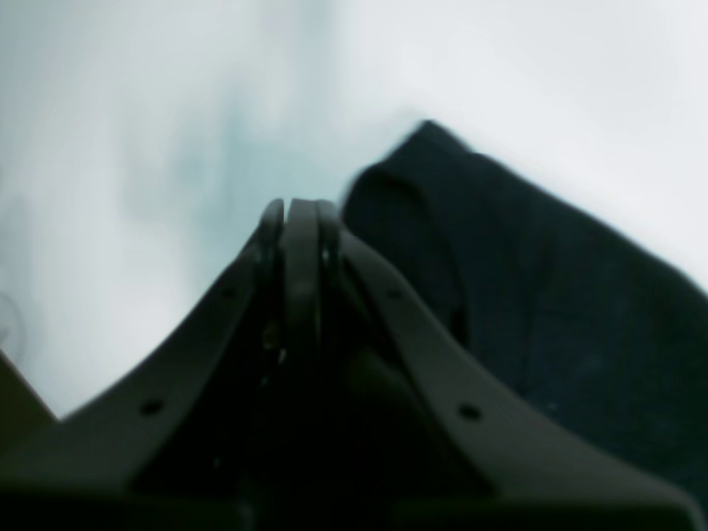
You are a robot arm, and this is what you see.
How far back from the lens is the point at (690, 327)?
170 mm

How far back from the lens is the point at (366, 100)?
195 mm

How far back from the lens is the point at (314, 99)?
200 mm

How far back from the lens is the point at (391, 282)?
87 mm

How far back from the lens is the point at (108, 148)?
223 mm

How far back from the lens is the point at (425, 67)?
191 mm

What's the distance from my viewpoint to the point at (408, 42)?
192 mm

Can you estimate how far the point at (408, 42) is from the point at (314, 99)?
50 mm

